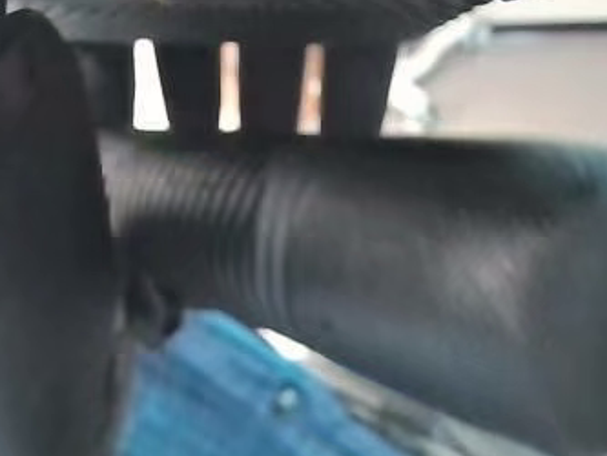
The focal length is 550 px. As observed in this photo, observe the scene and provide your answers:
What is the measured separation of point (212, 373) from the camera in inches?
7.69

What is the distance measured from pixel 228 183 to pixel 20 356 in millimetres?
38

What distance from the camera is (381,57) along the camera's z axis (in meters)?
0.11

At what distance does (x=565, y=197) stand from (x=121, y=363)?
6.5 cm

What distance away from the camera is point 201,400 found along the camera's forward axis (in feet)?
0.63

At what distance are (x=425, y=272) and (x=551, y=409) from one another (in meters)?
0.02

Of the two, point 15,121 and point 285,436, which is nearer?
point 15,121

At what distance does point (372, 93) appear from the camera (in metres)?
0.11

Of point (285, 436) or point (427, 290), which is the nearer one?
point (427, 290)

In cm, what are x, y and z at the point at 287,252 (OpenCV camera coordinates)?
(-0.3, 0.3, 7.5)

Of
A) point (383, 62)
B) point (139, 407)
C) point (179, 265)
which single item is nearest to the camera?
point (179, 265)

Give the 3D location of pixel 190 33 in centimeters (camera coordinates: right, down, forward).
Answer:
(-1.6, -2.8, 7.7)

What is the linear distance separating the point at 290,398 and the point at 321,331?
0.535 ft

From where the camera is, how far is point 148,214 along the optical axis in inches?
3.30

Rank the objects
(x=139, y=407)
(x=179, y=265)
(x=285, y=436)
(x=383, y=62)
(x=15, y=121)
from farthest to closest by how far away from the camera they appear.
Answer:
(x=285, y=436), (x=139, y=407), (x=383, y=62), (x=179, y=265), (x=15, y=121)

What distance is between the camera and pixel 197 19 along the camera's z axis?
0.07 m

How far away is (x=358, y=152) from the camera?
8.0 centimetres

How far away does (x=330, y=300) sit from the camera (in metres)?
0.07

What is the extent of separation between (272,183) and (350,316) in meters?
0.02

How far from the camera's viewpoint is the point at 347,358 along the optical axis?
7.5 centimetres

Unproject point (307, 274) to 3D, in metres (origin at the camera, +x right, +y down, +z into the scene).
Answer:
(0.000, 0.006, 0.073)

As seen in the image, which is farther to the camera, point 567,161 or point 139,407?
point 139,407
